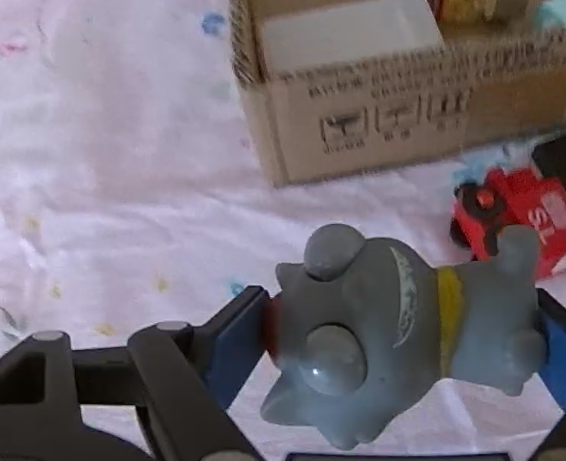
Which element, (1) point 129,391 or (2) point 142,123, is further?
(2) point 142,123

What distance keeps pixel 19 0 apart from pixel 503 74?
34.9 centimetres

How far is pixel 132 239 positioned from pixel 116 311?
0.04 meters

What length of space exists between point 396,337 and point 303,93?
125mm

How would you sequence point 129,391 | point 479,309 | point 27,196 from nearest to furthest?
point 129,391 < point 479,309 < point 27,196

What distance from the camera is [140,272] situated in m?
0.27

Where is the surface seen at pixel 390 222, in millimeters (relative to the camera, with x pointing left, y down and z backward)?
(-50, -3, -264)

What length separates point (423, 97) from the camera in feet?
0.76

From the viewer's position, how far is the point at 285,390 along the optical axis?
130mm

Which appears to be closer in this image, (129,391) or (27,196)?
(129,391)

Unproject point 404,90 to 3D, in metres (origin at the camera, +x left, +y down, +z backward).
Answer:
(-0.049, -0.057, -0.225)

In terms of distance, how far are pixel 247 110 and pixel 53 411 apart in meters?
0.17

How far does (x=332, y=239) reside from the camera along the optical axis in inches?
5.25

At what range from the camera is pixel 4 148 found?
0.31m

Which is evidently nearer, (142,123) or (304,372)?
(304,372)

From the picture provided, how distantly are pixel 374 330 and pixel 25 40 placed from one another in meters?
0.34

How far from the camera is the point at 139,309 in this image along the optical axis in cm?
25.7

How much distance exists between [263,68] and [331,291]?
0.15 m

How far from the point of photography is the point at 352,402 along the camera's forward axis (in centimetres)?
12.4

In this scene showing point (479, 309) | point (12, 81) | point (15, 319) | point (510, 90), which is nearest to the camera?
point (479, 309)

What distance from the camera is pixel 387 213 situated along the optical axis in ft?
0.87

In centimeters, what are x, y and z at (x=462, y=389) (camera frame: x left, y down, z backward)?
(-7.2, 6.8, -22.5)

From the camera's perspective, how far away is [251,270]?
26.2 cm
